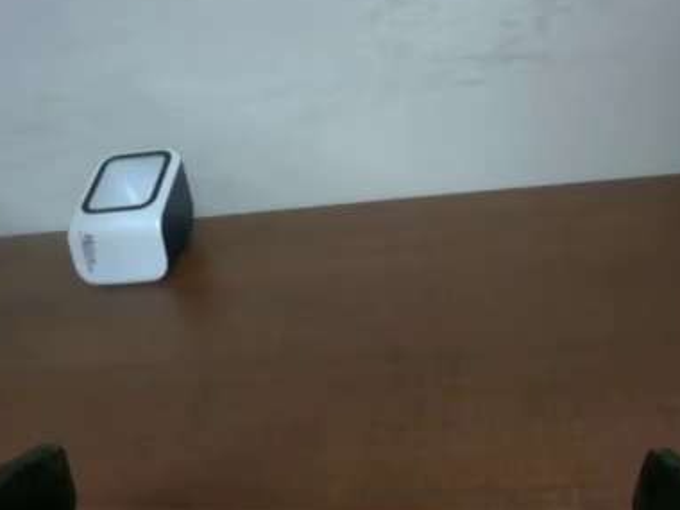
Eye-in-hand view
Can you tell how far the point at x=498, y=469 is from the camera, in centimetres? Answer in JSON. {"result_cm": 29.9}
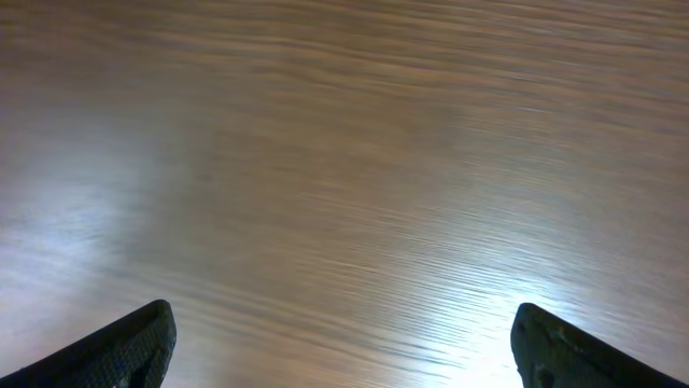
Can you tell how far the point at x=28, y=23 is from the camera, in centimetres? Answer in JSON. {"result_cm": 19.3}
